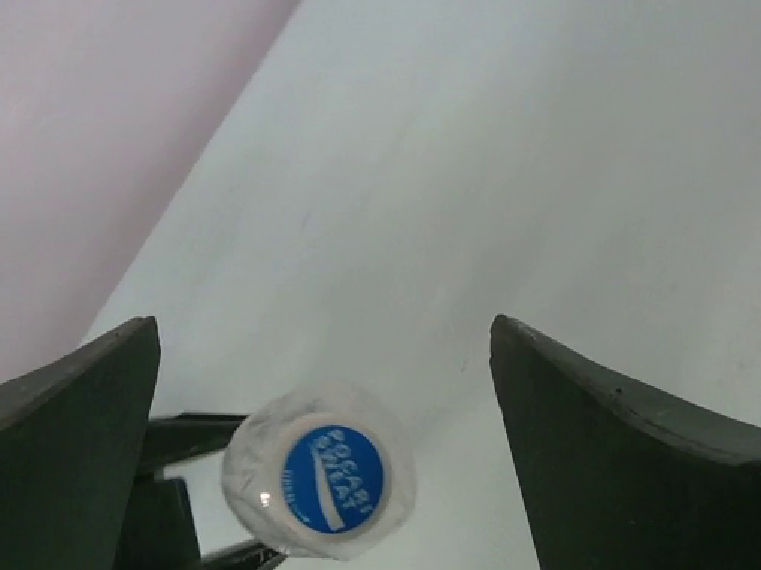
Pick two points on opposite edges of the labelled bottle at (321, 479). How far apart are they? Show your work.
Real size ≈ 5.4 cm
Edge pixels: (280, 397), (359, 553)
Size in the image = sqrt((359 - 280)^2 + (553 - 397)^2) = 175 px
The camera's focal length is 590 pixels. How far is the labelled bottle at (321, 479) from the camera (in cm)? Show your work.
Depth = focal length * real size / size in the image = 590 * 5.4 / 175 = 18.2 cm
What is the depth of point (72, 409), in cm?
9.9
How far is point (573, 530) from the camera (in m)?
0.100
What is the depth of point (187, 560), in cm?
26.0
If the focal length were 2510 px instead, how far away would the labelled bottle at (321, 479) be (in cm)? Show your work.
Depth = focal length * real size / size in the image = 2510 * 5.4 / 175 = 77.5 cm
